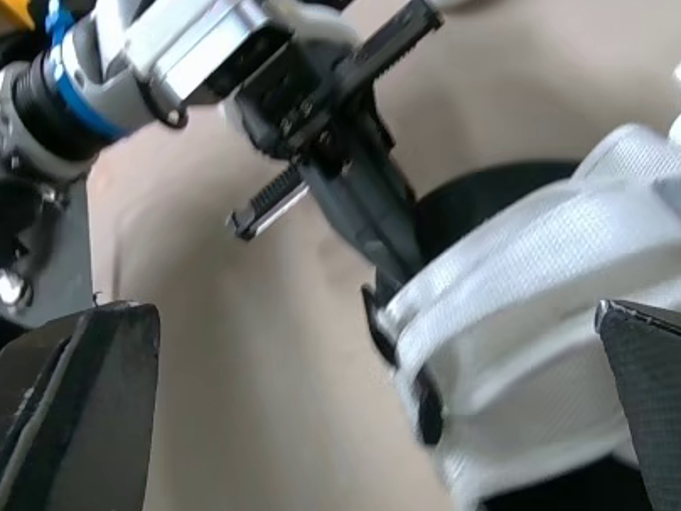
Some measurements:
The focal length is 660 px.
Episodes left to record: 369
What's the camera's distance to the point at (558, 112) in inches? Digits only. 11
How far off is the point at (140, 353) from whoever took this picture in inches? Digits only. 4
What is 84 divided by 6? 84 divided by 6 is 14.
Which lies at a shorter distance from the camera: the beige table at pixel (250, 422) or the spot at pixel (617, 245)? spot at pixel (617, 245)
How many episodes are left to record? There are 369 episodes left to record.
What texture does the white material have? It has a fine woven, mesh-like texture.
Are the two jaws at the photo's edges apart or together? The two jaws are apart.
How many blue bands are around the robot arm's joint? There is one blue band around the joint.
